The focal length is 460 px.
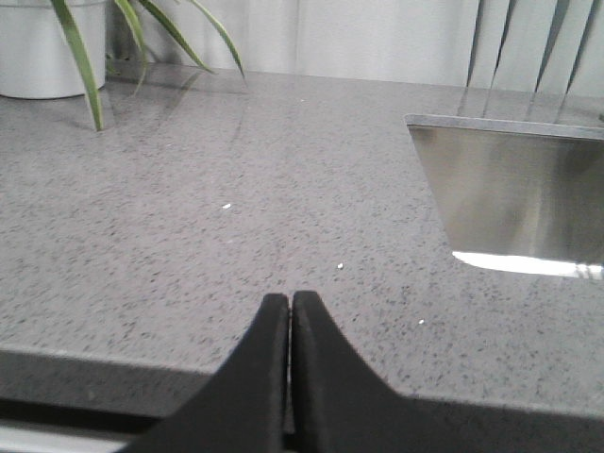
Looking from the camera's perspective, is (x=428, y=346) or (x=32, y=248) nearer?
(x=428, y=346)

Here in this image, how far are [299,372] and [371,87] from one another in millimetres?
690

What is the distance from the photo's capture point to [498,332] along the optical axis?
10.12 inches

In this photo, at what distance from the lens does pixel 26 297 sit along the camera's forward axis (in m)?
0.263

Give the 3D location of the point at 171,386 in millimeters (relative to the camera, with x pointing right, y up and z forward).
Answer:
(-58, -89, 232)

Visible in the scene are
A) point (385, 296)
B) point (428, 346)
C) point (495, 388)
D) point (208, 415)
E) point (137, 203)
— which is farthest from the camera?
point (137, 203)

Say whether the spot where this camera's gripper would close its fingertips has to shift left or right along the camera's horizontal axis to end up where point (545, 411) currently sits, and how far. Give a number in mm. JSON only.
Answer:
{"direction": "right", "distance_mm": 117}

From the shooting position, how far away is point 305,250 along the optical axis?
0.318 meters

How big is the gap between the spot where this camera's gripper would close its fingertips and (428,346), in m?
0.151

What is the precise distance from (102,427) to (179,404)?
2.43 inches

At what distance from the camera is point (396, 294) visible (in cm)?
28.1

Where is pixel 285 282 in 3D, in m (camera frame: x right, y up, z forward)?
(-0.002, -0.047, 0.286)

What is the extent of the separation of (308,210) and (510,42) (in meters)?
0.550

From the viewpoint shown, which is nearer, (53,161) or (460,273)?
(460,273)

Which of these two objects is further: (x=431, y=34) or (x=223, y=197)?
(x=431, y=34)

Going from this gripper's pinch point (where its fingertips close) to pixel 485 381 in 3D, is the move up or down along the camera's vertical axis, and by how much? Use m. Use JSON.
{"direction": "down", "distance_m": 0.055}

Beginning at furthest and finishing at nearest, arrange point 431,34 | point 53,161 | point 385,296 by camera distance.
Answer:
point 431,34 > point 53,161 > point 385,296

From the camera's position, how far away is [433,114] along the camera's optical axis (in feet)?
2.057

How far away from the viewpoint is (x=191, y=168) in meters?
0.427

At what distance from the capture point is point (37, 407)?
0.855ft

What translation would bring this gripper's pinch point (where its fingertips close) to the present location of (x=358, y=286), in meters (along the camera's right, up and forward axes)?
(0.042, -0.020, 0.166)

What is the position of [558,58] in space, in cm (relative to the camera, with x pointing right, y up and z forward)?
(41.8, 22.8, 73.1)

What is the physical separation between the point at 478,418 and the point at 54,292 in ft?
0.764

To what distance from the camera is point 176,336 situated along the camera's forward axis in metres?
0.243

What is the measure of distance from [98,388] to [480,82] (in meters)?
0.724

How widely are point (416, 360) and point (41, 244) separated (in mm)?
242

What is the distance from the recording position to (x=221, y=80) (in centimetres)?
72.3
